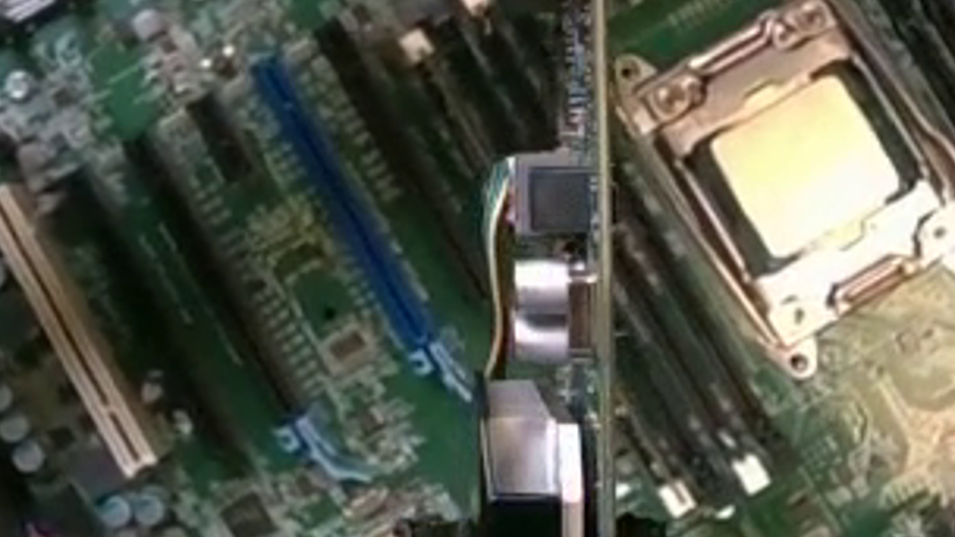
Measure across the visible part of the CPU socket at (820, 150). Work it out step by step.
Physical size ≈ 7.1 cm
Endpoints: (701, 233), (908, 91)
Size in pixels = √((908 − 701)² + (233 − 91)²) = 251 px
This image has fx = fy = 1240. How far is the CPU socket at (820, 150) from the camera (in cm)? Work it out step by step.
Depth = focal length × physical size / size in pixels = 1240 × 7.1 / 251 = 35.1 cm
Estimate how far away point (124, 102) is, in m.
0.353
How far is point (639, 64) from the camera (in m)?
0.351
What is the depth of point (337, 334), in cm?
34.7
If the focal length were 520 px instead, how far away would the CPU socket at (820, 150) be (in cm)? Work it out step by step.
Depth = focal length × physical size / size in pixels = 520 × 7.1 / 251 = 14.7 cm
